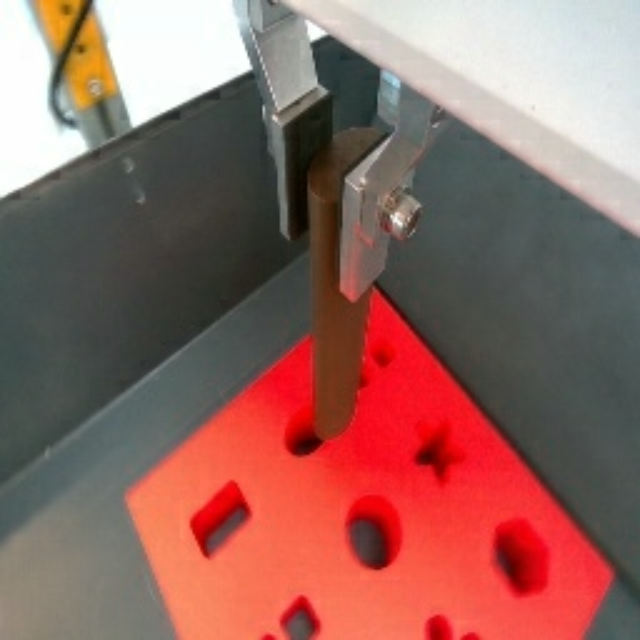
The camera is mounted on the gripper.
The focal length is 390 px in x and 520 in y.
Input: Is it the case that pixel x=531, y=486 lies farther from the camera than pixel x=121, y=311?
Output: no
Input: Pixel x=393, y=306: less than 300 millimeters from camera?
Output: no
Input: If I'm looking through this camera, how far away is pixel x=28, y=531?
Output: about 293 millimeters
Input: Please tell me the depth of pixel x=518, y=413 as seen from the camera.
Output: about 329 millimeters
